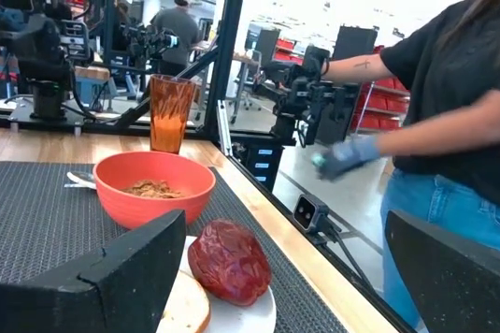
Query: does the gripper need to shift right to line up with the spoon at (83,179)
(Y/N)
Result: N
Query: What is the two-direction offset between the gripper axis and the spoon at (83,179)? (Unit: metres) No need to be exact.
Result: left by 0.28 m, down by 0.11 m
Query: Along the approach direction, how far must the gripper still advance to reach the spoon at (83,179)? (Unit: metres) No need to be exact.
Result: 0.32 m
